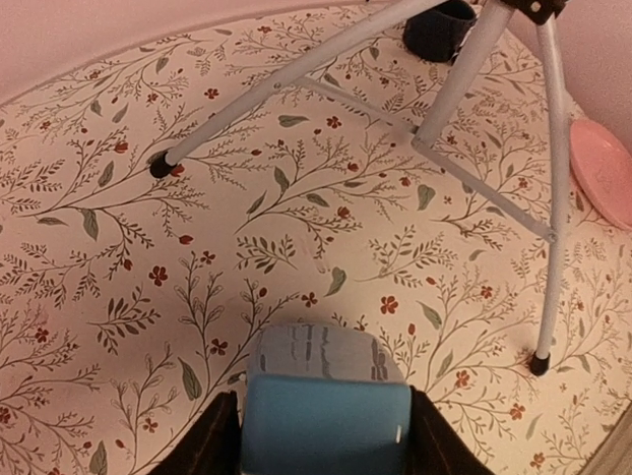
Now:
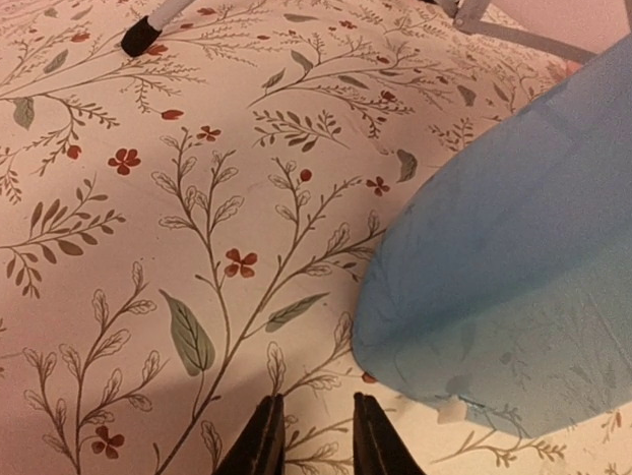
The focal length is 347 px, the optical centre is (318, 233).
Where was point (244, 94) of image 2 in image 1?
[233, 220]
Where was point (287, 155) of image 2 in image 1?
[253, 276]
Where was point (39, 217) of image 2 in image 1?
[112, 308]
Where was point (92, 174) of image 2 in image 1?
[140, 283]
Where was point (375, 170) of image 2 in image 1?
[311, 287]
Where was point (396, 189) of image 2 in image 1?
[322, 302]
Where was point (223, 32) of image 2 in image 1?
[225, 147]
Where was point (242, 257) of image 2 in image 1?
[219, 344]
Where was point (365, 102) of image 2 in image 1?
[321, 222]
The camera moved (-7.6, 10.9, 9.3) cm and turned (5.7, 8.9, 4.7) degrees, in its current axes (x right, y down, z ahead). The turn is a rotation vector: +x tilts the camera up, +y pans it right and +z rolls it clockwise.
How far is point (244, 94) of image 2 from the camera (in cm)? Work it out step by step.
Match in image 1: (233, 220)
Lens distortion: too large to triangulate
Estimated depth ≈ 19.2 cm
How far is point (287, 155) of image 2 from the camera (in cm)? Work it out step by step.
Match in image 1: (253, 276)
Lens distortion: small
Corrected for the turn = (253, 276) rotated by (-5.7, -8.9, -4.7) degrees = (199, 322)
Parallax in y = 322 - 155 = 167 px
Pixels from centre = 322 - 233 = 89 px
Depth = (focal length · move down - pixels from centre · move ahead) / parallax = (347 · 10.9 - 89 · 9.3) / 167 = (3782.3 - 827.7) / 167 = 2954.6 / 167 = 17.7 cm
